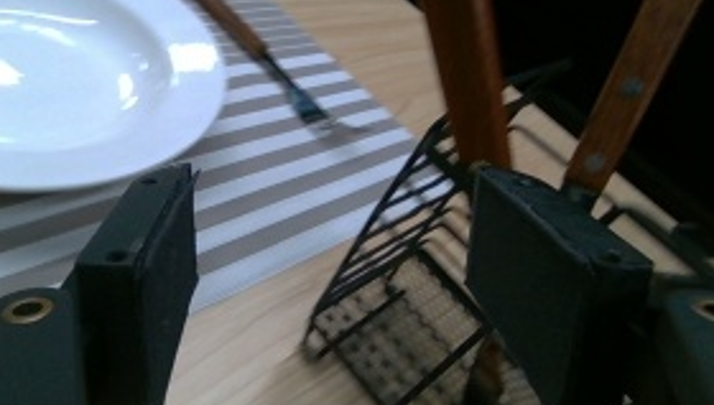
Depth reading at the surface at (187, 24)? About 0.322 m
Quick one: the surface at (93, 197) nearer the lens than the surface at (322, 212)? Yep
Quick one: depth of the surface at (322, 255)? About 0.293 m
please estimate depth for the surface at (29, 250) About 0.220 m
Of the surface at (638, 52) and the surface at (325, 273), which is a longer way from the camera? The surface at (325, 273)
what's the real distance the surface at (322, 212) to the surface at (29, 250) About 0.153 m
